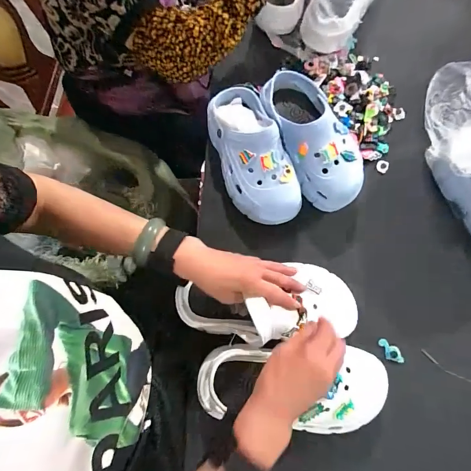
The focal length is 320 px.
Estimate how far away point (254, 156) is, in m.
0.508
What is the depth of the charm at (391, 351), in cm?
53.5
